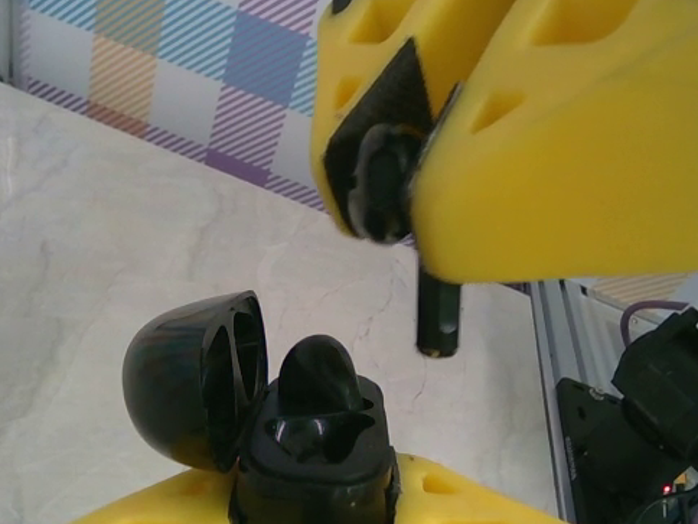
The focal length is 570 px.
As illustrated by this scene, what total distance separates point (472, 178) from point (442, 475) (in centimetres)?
4.2

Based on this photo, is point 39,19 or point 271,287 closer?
point 271,287

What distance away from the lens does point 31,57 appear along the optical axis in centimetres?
72.8

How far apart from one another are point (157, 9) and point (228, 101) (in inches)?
5.26

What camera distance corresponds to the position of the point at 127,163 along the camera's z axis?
612mm

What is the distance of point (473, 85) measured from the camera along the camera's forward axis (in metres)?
0.07

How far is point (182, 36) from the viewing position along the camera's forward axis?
2.236 feet

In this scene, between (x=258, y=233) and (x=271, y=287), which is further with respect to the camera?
(x=258, y=233)

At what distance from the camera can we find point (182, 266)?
1.650 ft

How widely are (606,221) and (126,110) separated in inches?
30.54

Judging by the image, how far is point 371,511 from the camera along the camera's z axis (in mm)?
66

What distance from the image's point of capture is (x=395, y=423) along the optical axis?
0.44m

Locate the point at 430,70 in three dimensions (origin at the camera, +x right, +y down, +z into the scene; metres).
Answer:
(0.011, -0.027, 0.082)

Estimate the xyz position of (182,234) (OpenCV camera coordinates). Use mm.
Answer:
(-162, -27, 543)

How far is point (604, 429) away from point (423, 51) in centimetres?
44.1

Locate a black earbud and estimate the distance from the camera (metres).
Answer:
(378, 185), 0.067 metres

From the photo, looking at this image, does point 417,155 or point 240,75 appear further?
point 240,75

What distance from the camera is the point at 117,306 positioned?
1.424ft

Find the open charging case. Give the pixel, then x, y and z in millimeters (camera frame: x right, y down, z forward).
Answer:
[306, 445], at (-6, 24, 72)
